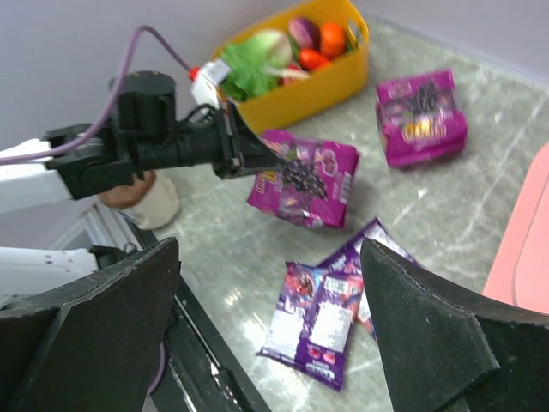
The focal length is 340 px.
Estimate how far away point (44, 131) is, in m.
0.647
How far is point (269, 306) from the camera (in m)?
0.572
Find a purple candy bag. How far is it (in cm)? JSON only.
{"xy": [307, 193], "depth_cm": 51.2}
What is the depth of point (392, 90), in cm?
60.0
